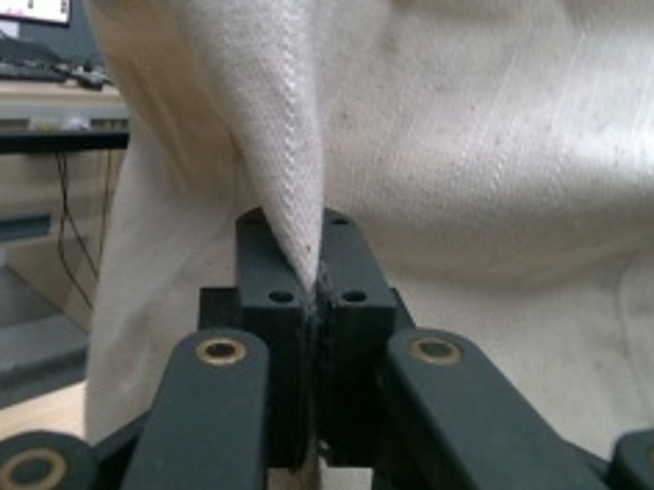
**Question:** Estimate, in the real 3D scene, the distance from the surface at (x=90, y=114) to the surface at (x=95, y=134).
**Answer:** 17 centimetres

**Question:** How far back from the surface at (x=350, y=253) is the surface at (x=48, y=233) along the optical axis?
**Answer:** 147 centimetres

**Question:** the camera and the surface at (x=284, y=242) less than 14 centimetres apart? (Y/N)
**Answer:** Y

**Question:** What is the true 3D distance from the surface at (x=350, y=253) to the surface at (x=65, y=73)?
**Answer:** 191 centimetres

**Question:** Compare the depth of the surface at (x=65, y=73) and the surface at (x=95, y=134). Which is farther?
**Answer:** the surface at (x=65, y=73)

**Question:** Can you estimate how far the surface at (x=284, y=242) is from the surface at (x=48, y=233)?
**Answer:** 165 centimetres

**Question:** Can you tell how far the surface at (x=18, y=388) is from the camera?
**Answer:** 145 centimetres

